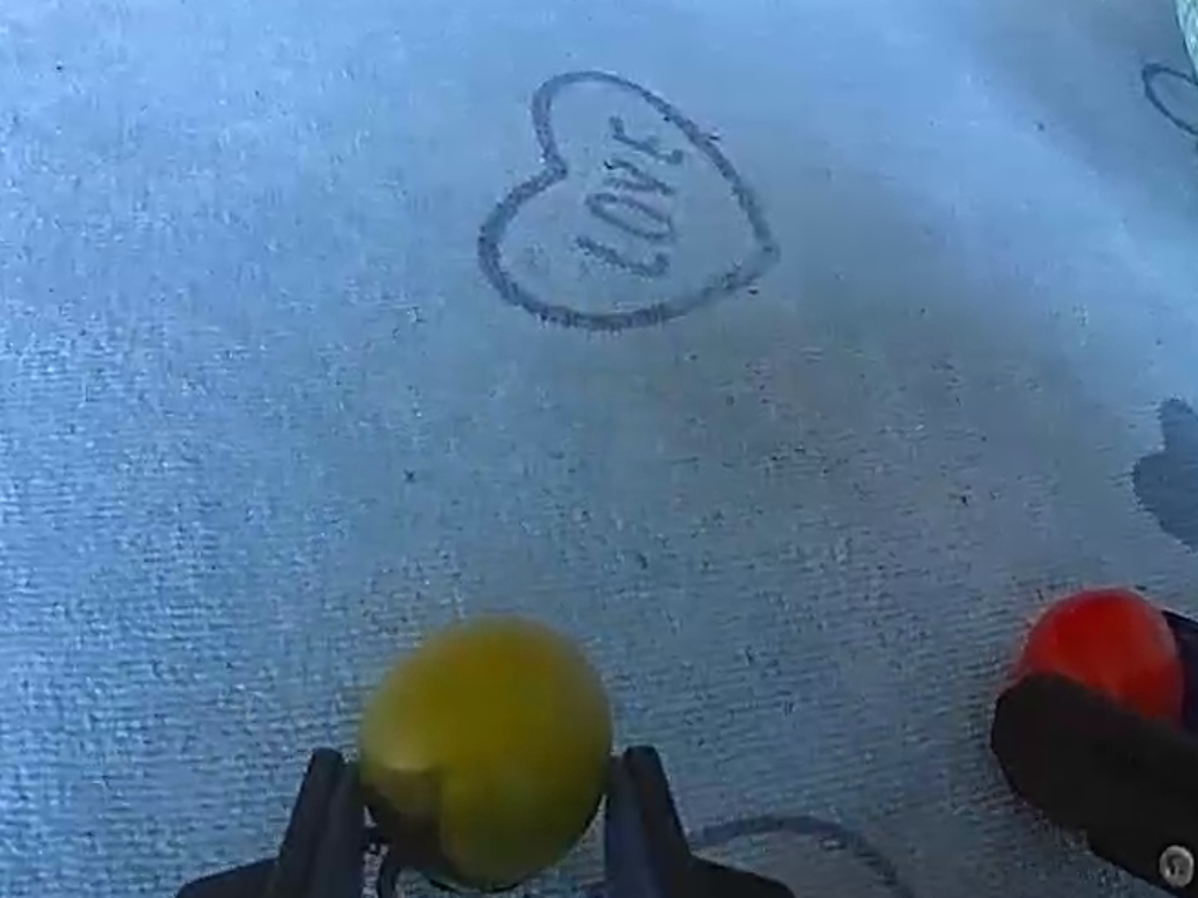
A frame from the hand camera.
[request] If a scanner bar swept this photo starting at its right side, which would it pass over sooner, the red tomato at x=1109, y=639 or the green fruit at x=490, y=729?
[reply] the red tomato
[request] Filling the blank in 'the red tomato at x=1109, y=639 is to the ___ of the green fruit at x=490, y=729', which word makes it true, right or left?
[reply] right
